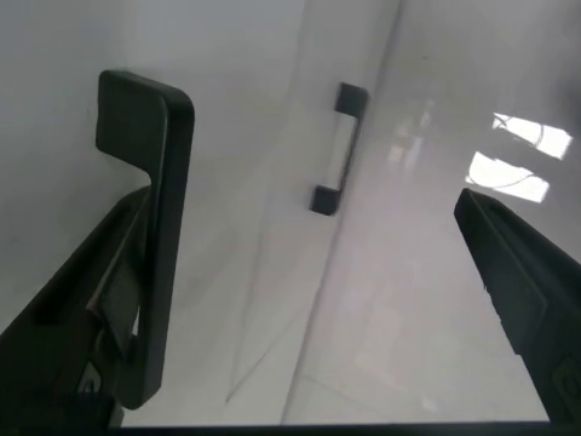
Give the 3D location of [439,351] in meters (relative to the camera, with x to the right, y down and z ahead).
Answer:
(0.185, 0.167, 0.508)

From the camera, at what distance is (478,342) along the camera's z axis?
48.5 centimetres

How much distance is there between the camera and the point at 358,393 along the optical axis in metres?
0.55

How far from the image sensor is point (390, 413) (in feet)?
1.74

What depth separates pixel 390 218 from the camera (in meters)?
0.54

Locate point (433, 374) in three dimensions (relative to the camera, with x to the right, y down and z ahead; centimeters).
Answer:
(17.7, 19.5, 50.5)

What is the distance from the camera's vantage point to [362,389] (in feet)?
1.80

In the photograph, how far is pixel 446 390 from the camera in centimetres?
49.8

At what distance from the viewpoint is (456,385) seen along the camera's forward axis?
49.3 centimetres

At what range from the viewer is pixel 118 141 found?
118mm

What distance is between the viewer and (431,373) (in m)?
0.51
